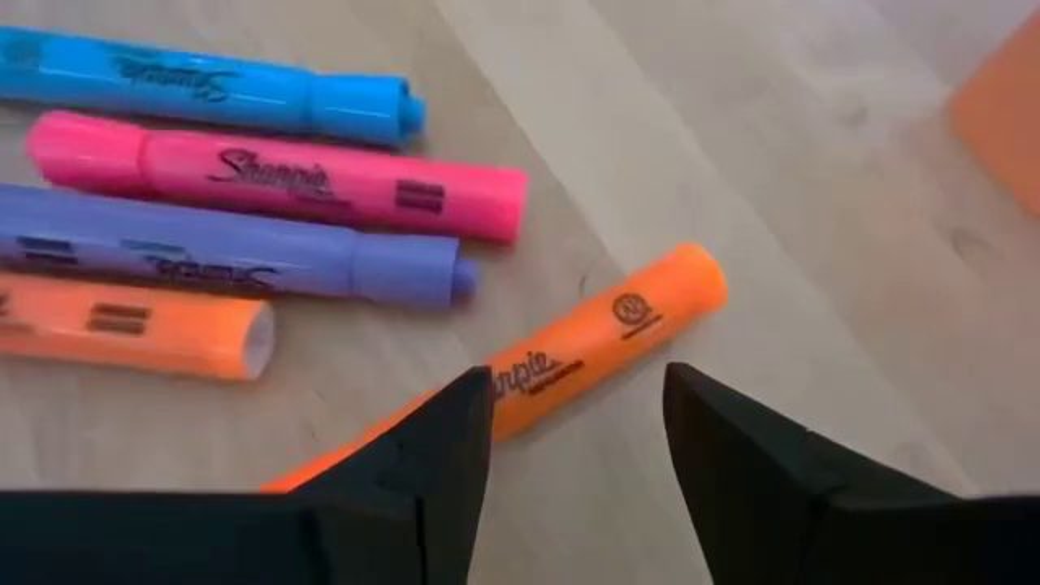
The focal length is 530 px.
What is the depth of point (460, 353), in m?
0.13
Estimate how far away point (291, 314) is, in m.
0.13
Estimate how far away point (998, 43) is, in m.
0.18
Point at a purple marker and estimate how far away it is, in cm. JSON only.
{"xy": [228, 252], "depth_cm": 11.7}
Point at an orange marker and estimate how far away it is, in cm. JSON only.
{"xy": [602, 332], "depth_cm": 11.9}
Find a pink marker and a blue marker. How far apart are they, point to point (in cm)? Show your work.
Pink marker: at (293, 171), depth: about 12.6 cm
Blue marker: at (213, 90), depth: about 12.9 cm
Difference in the image plane: about 3.0 cm
Depth difference = 12.9 - 12.6 = 0.3 cm
Total distance = sqrt(difference in the image plane^2 + depth difference^2) = sqrt(3.0^2 + 0.3^2) = 3.0 cm
